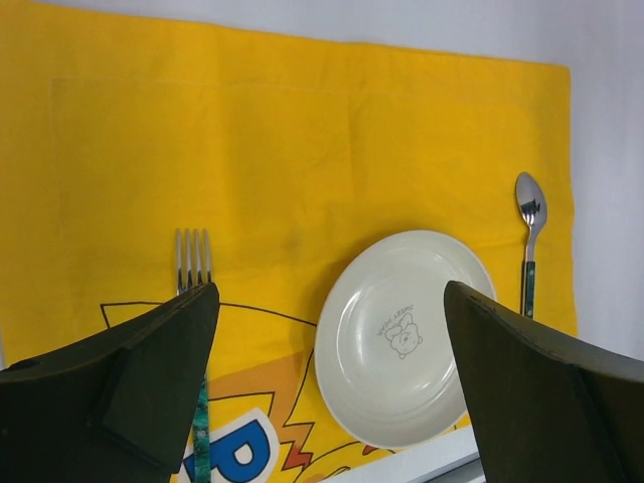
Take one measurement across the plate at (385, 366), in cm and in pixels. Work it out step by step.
Real span ≈ 19.7 cm
Edge pixels: (371, 445), (428, 230)
Span in the image = √((428 - 371)² + (445 - 230)²) = 222 px
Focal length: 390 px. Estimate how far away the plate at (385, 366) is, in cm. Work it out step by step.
Depth = focal length · real span / span in the image = 390 · 19.7 / 222 = 34.6 cm
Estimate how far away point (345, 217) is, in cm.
34.3
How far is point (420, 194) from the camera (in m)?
0.373
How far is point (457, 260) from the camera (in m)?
0.374
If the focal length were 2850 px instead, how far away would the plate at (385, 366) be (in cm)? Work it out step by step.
Depth = focal length · real span / span in the image = 2850 · 19.7 / 222 = 252.9 cm
